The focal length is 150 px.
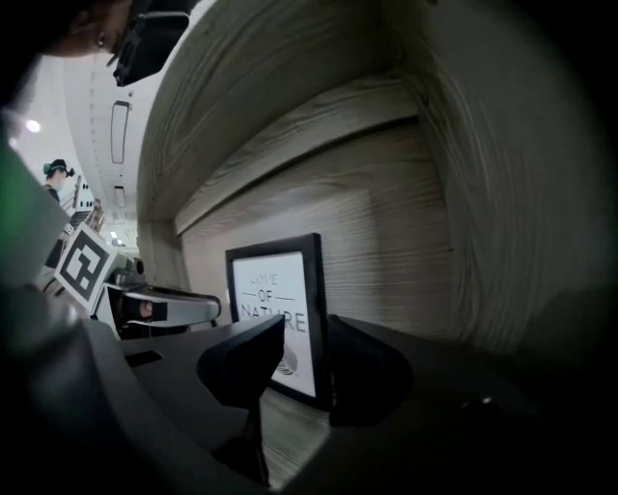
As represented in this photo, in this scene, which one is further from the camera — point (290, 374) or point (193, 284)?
point (193, 284)

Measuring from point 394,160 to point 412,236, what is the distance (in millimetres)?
64

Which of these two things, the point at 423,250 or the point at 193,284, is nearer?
the point at 423,250

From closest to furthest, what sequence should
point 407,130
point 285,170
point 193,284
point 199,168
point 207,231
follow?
point 407,130 → point 285,170 → point 199,168 → point 207,231 → point 193,284

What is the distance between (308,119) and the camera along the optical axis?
122 mm

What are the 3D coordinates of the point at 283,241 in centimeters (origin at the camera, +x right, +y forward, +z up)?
(-2.8, 15.7, 0.0)

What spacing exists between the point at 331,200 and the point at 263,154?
0.342 feet

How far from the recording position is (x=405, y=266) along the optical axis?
0.105m

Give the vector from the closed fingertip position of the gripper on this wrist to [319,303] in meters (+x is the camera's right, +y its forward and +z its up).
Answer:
(0.017, 0.031, -0.009)

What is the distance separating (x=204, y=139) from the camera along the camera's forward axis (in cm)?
13.6

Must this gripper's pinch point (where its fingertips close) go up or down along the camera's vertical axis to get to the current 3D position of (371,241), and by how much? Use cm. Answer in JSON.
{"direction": "up", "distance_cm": 5.3}

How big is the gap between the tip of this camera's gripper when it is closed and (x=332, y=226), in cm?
7.7

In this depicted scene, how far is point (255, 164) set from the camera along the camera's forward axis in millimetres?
164

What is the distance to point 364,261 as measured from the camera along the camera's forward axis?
0.122m

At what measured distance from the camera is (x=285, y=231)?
16.3cm

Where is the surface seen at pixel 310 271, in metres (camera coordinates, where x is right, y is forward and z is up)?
(0.001, 0.141, -0.030)

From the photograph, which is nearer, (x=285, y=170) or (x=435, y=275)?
(x=435, y=275)

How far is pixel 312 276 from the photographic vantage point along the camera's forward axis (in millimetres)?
139

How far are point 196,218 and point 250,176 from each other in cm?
21.0

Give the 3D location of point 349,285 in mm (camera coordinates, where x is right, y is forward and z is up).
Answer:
(37, 131, -42)

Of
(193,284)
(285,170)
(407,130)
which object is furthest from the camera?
(193,284)

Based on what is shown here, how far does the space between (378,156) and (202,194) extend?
0.301m

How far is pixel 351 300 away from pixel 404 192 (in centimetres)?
10.6

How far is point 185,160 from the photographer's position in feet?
0.521

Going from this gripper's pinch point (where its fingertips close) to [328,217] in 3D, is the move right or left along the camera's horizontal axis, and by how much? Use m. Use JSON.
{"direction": "right", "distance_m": 0.025}

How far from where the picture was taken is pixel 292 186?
0.500 ft

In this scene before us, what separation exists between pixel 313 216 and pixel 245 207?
0.359 ft
